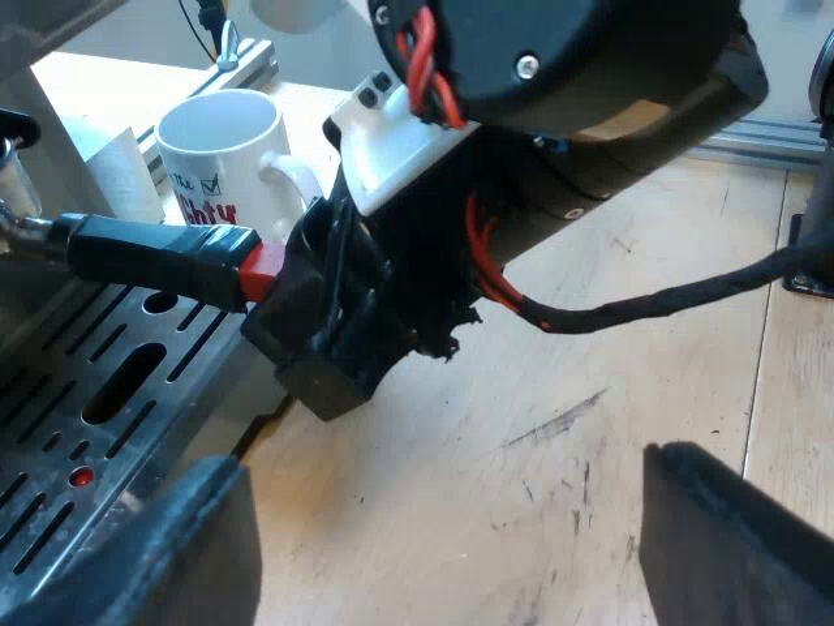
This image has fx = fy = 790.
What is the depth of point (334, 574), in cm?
37.6
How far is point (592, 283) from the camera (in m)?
0.511
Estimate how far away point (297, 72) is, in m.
1.413
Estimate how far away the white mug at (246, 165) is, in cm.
51.4
